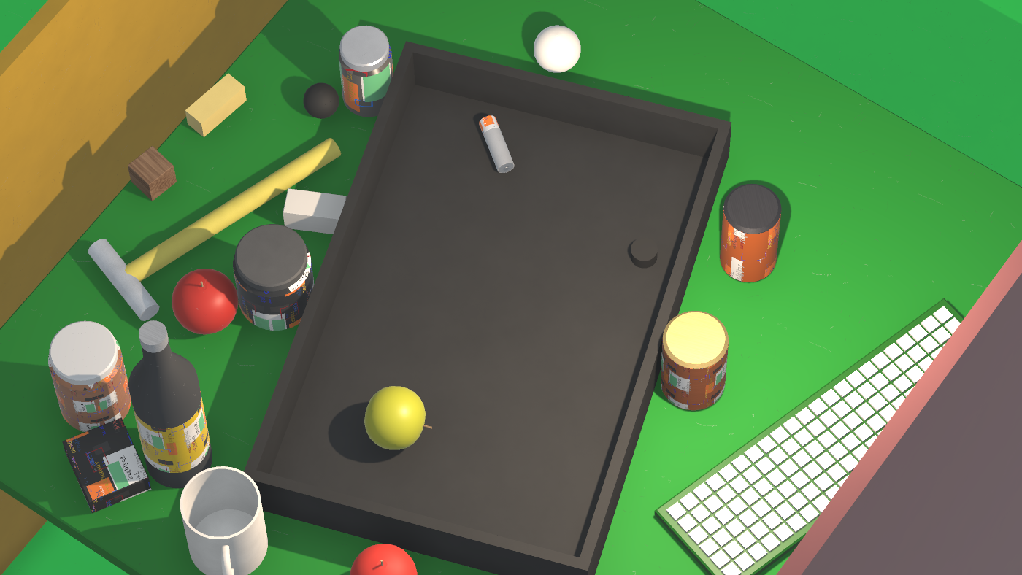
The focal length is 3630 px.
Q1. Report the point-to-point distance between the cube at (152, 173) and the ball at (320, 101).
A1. 22 centimeters

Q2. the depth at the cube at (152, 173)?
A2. 426 centimeters

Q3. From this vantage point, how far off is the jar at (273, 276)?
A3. 411 centimeters

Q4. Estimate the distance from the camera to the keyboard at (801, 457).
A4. 409 centimeters

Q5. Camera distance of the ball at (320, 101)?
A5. 430 centimeters

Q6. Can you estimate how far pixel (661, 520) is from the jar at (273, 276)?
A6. 52 centimeters

